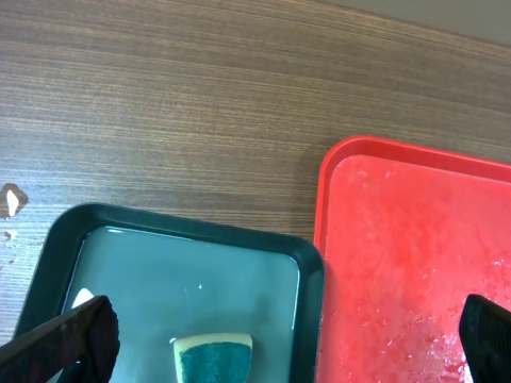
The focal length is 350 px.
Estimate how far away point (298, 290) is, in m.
0.281
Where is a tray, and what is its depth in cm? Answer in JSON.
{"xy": [459, 265], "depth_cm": 31.9}
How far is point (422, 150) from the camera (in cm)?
33.1
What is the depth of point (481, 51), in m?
0.410
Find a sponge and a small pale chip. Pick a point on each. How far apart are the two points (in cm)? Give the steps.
Sponge: at (212, 356), depth ≈ 22.9 cm
Small pale chip: at (10, 199), depth ≈ 26.0 cm
Offset across the image ≈ 19.2 cm
Depth offset = 26.0 − 22.9 = 3.1 cm
Straight-line distance = √(offset across the image² + depth offset²) = √(19.2² + 3.1²) = 19.4 cm
